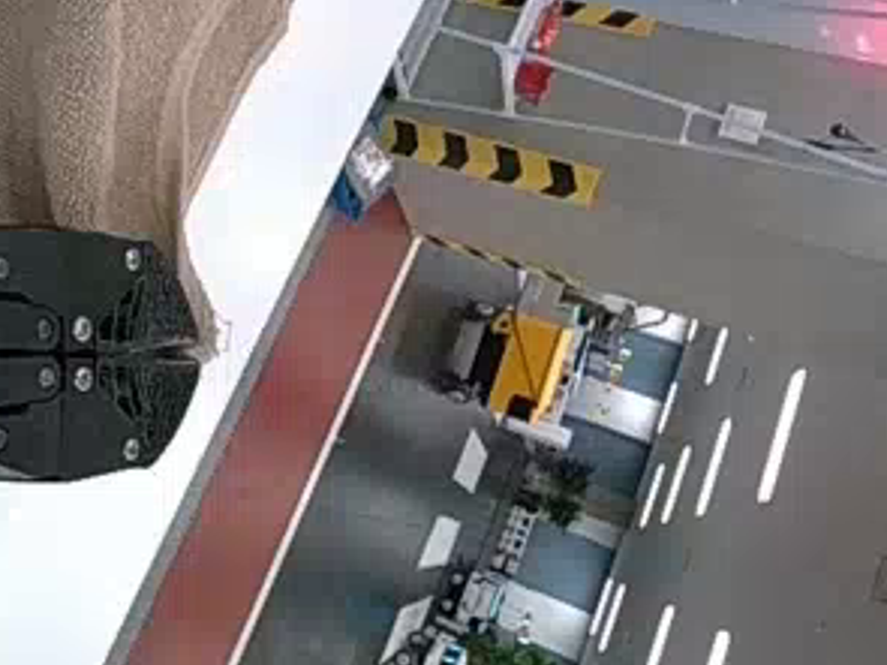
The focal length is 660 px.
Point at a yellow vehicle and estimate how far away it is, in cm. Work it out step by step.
Position in the image: (509, 347)
Endpoints: (490, 412), (522, 315)
Span in the image = sqrt((522 - 490)^2 + (412 - 315)^2) = 102 px
Actual span: about 72.6 cm
Distance from the camera = focal length * actual span / span in the image = 660 * 72.6 / 102 = 469.8 cm
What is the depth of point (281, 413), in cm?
248.3
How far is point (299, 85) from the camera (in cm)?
37.2
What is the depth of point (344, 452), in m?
3.327
